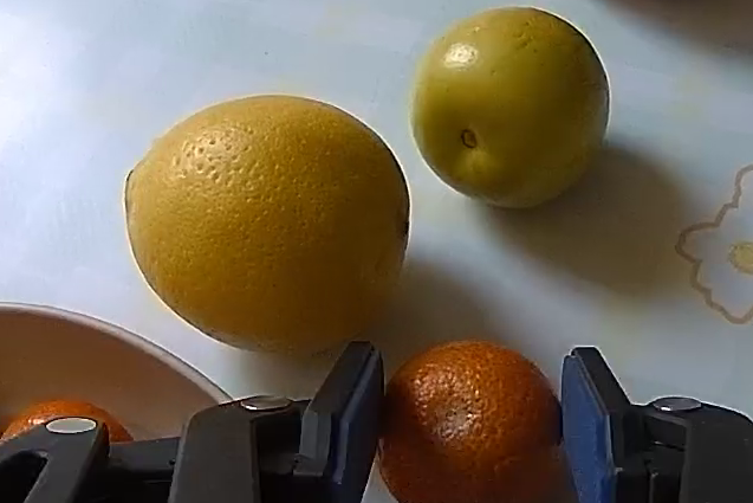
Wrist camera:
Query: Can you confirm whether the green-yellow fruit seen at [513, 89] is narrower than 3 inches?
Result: Yes.
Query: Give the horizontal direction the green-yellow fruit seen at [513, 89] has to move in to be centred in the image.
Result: left
